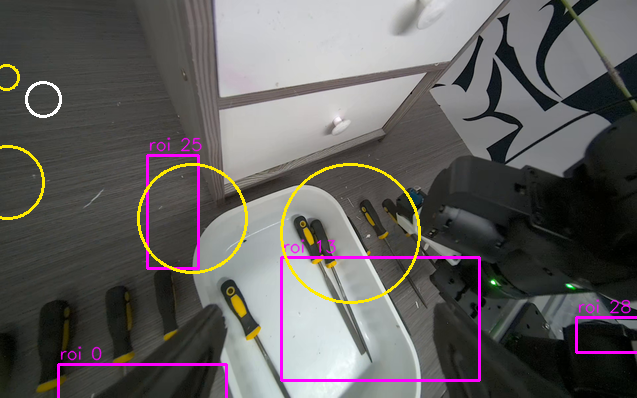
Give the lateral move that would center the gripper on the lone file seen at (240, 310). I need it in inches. Looks like 3.4 inches left.
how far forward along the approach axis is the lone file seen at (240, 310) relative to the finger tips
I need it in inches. Roughly 3.6 inches.
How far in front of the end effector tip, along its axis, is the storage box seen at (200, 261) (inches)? 3.5 inches forward.
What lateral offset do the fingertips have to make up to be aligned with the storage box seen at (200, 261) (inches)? Just about 4.4 inches left.
